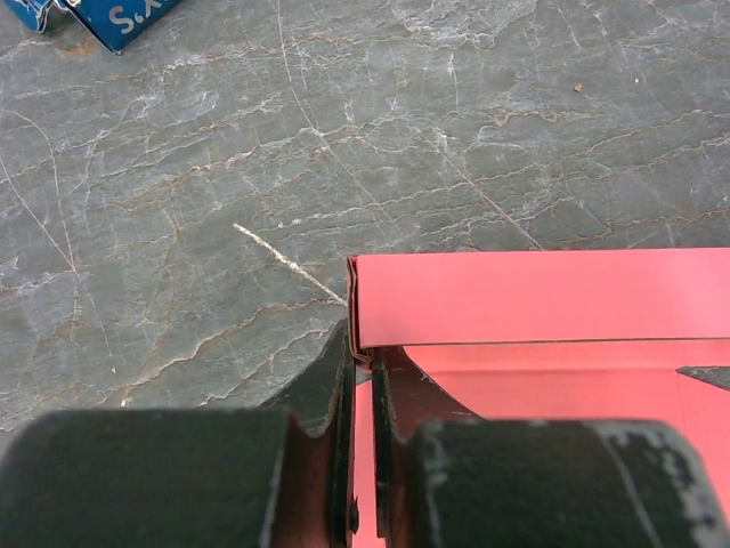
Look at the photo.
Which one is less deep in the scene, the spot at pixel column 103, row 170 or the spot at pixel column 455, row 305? That's the spot at pixel column 455, row 305.
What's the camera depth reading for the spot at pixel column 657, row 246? It's roughly 188 mm from the lens.
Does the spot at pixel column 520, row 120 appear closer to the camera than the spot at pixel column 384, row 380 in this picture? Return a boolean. False
